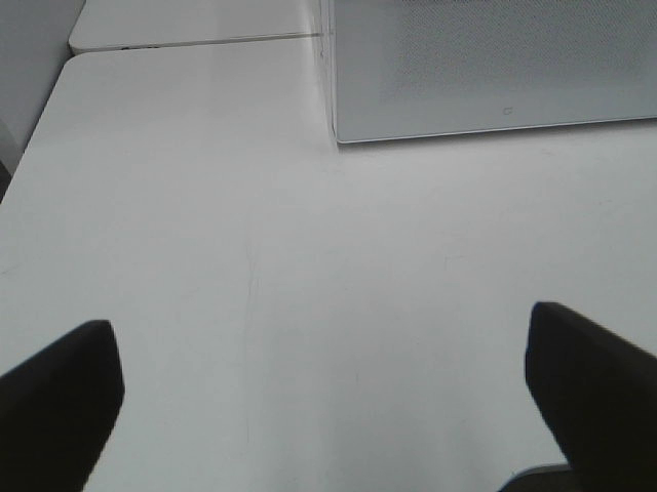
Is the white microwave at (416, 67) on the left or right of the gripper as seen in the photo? right
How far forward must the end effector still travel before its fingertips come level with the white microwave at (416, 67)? ~40.3cm
